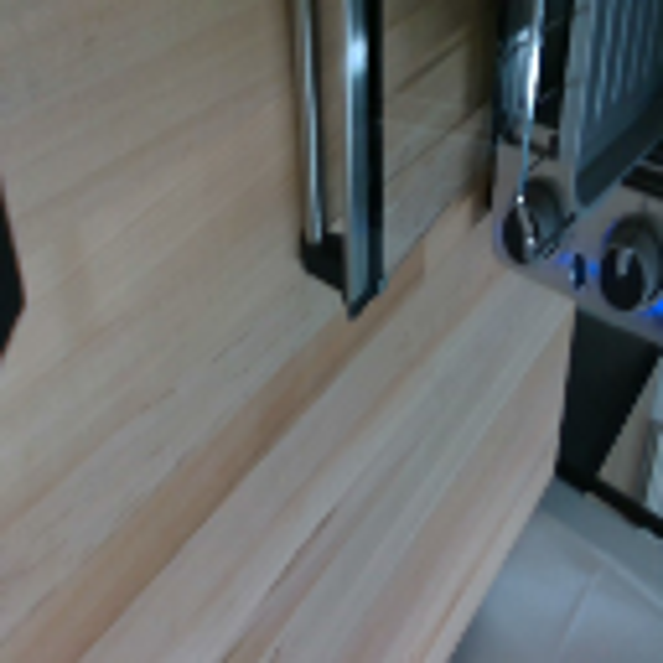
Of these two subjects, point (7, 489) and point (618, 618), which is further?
point (618, 618)

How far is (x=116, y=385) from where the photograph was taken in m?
0.268

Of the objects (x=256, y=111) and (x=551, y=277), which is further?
(x=551, y=277)

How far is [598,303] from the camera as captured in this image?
1.410 feet

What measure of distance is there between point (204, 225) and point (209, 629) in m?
0.174

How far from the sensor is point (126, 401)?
274 mm

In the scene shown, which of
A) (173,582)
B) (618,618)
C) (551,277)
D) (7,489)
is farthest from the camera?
(618,618)

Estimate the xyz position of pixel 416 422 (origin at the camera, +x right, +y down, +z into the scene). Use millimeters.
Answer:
(65, 53, 493)

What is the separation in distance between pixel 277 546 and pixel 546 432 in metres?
0.470

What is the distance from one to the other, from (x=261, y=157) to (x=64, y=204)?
0.309 feet

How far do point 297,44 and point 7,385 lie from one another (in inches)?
6.28

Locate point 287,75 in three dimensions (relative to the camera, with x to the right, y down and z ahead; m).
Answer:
(-0.021, -0.088, 0.296)

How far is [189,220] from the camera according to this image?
27.5 cm

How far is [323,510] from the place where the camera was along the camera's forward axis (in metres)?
0.415

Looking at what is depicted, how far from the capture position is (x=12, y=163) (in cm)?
21.4

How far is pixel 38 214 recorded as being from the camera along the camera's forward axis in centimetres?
22.5

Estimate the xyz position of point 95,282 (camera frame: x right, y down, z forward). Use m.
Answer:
(-0.091, -0.014, 0.249)

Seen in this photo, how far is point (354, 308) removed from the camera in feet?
1.024

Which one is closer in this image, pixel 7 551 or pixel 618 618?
pixel 7 551

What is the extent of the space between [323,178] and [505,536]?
0.509m

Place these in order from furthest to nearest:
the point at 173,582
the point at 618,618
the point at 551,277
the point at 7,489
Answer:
1. the point at 618,618
2. the point at 551,277
3. the point at 173,582
4. the point at 7,489

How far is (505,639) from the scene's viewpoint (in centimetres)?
74.5

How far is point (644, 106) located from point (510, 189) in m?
0.091
